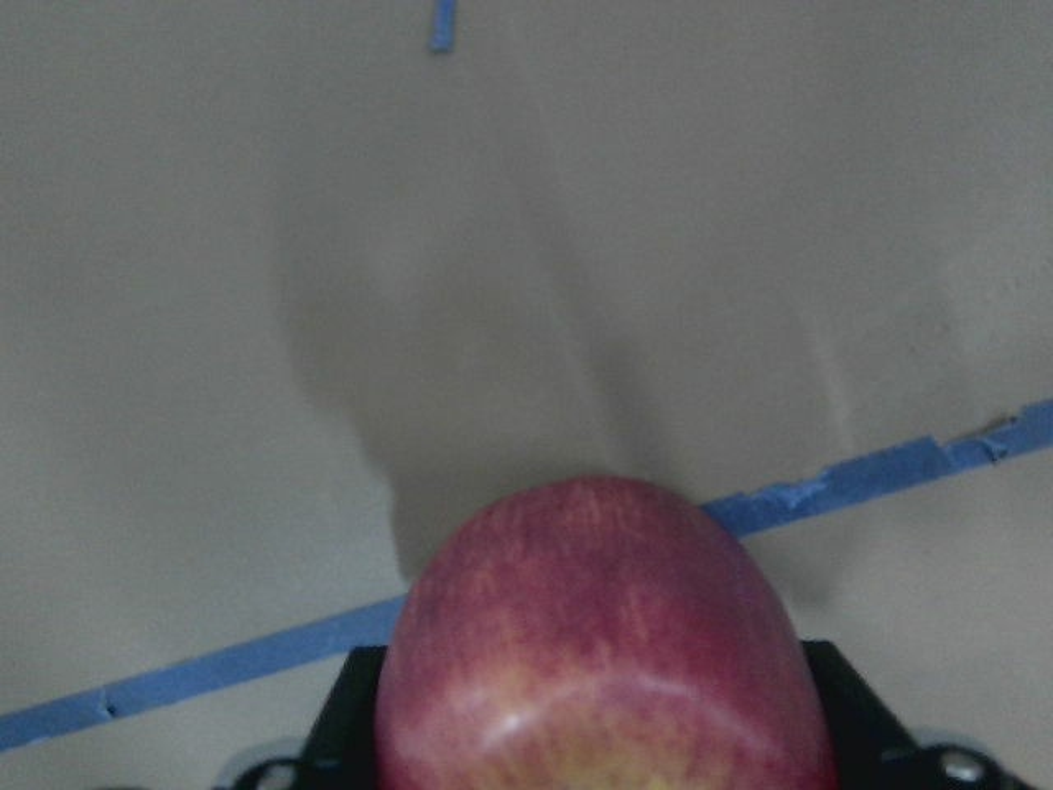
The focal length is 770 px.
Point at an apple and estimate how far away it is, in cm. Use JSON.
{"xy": [594, 641], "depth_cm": 10.7}
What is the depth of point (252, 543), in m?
0.161
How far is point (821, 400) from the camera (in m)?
0.142
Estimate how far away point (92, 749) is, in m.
0.186
